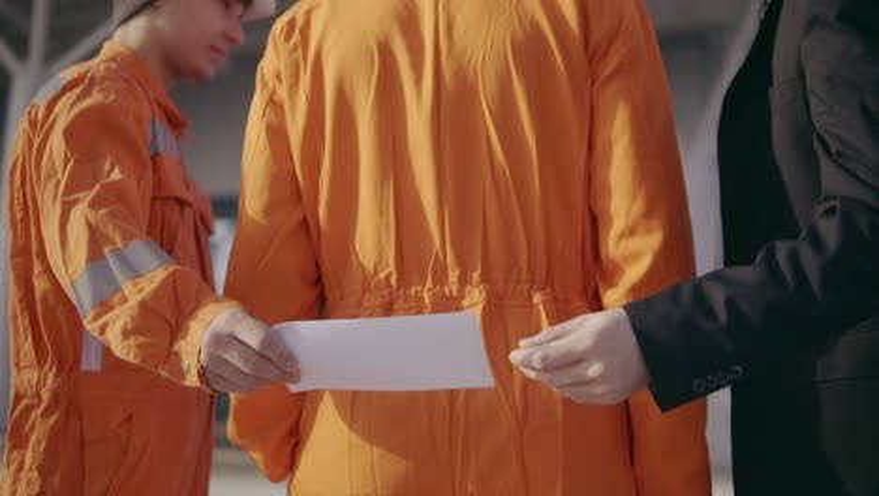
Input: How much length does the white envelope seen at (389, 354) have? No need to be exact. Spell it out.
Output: nineteen centimetres
